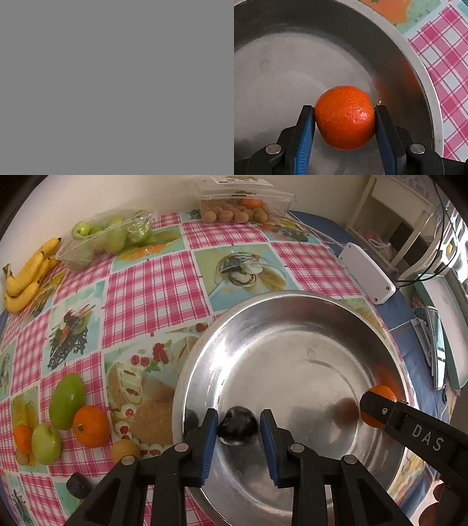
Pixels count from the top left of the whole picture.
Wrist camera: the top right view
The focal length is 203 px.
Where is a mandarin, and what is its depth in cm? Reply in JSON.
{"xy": [345, 116], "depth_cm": 10.7}
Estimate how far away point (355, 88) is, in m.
0.121
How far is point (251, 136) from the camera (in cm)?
15.3
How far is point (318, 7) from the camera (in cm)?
14.5
